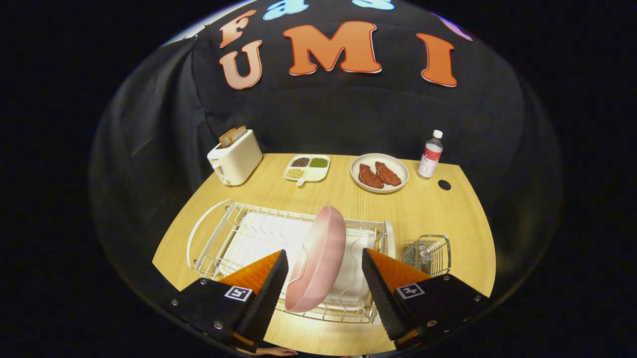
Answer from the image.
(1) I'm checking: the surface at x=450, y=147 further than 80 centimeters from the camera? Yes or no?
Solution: no
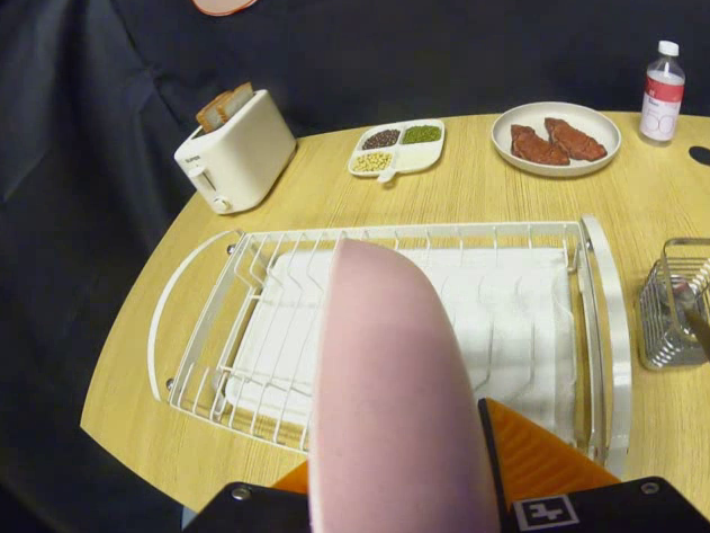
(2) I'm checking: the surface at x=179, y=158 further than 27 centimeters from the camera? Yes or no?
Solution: yes
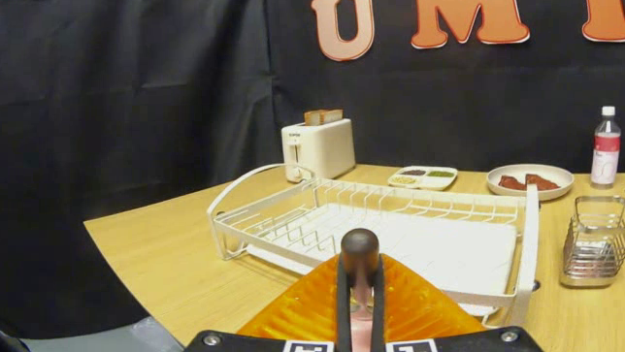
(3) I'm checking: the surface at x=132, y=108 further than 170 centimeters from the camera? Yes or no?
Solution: no
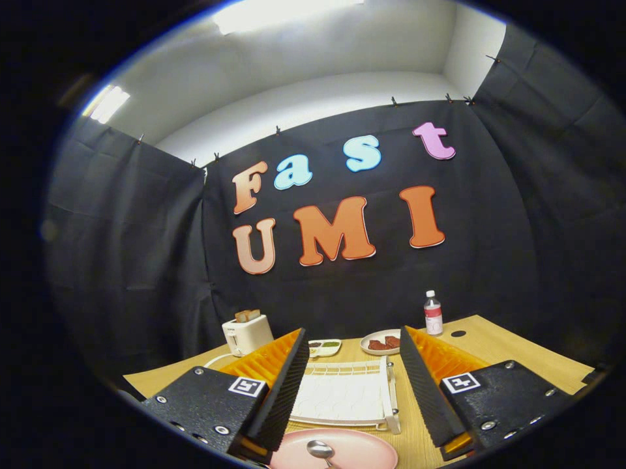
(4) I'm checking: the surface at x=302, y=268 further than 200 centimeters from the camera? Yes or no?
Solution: no
